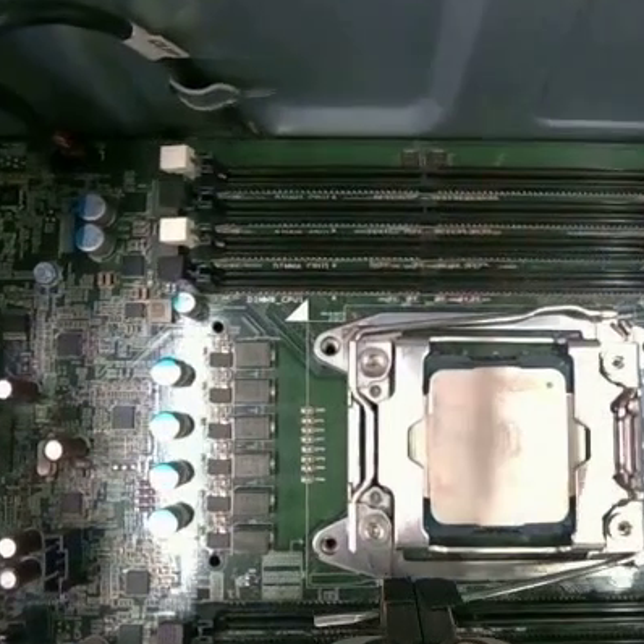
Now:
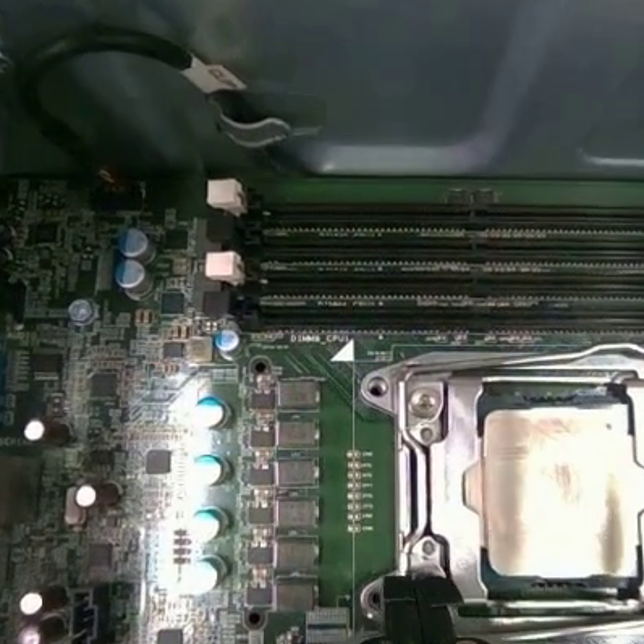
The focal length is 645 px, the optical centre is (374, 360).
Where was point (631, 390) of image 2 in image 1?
[574, 350]
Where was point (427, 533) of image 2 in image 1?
[375, 484]
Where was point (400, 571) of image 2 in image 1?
[349, 519]
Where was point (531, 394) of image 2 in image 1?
[478, 353]
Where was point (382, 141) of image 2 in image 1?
[335, 103]
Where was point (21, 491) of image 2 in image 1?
out of view
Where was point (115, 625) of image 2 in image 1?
[87, 566]
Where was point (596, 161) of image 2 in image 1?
[548, 122]
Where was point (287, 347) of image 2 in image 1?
[244, 307]
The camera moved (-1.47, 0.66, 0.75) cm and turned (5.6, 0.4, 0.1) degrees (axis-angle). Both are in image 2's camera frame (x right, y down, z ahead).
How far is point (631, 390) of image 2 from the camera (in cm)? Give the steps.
Match in image 1: (574, 350)
Lens distortion: small
Corrected for the turn = (574, 350) rotated by (-5.6, -0.4, -0.1) degrees = (570, 413)
Shift in x = 570 − 631 = -61 px
Pixels from centre = 570 − 374 = 196 px
Depth = (focal length × move right − pixels from centre × move ahead) ÷ shift = (645 × (-1.47) − 196 × 0.75) ÷ (-61) = (-948.15 − 147) ÷ (-61) = -1095.15 ÷ (-61) = 18.0 cm
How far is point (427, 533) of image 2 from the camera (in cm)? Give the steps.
Match in image 1: (375, 484)
Lens distortion: small
Corrected for the turn = (375, 484) rotated by (-5.6, -0.4, -0.1) degrees = (371, 551)
Shift in x = 371 − 427 = -56 px
Pixels from centre = 371 − 374 = -3 px
Depth = (focal length × move right − pixels from centre × move ahead) ÷ shift = (645 × (-1.47) − (-3) × 0.75) ÷ (-56) = (-948.15 − (-2.25)) ÷ (-56) = -945.9 ÷ (-56) = 16.9 cm
